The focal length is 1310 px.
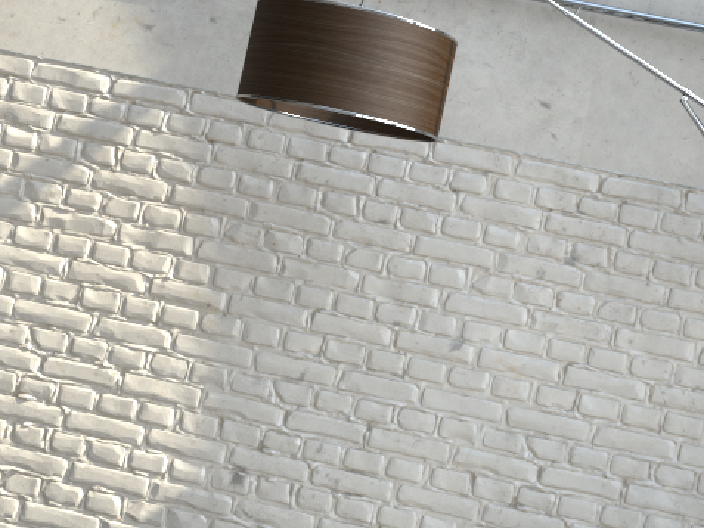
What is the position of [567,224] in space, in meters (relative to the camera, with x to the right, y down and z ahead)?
(0.69, -0.12, 4.16)

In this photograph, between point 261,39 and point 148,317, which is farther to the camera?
point 148,317

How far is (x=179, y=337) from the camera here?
14.2 ft

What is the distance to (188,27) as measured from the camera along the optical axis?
430cm

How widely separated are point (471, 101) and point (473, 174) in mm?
240

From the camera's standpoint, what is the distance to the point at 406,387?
4.23m

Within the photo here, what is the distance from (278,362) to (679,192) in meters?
1.39

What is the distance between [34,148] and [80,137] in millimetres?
157

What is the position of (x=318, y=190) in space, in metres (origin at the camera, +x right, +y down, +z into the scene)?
(-0.11, -0.24, 4.26)

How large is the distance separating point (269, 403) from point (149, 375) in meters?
0.40

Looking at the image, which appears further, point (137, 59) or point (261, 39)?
point (137, 59)

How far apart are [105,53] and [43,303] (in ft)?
2.76

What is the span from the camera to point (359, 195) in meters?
4.24

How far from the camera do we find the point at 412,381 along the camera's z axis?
4229 mm

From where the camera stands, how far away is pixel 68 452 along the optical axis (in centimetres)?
436

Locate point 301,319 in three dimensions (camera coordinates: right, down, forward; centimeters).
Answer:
(-16, 17, 427)

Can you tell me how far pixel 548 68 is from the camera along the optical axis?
13.7 feet

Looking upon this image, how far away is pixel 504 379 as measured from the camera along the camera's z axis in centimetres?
419

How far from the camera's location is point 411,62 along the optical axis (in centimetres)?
329

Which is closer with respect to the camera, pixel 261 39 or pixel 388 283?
pixel 261 39

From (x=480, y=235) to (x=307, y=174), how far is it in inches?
23.4
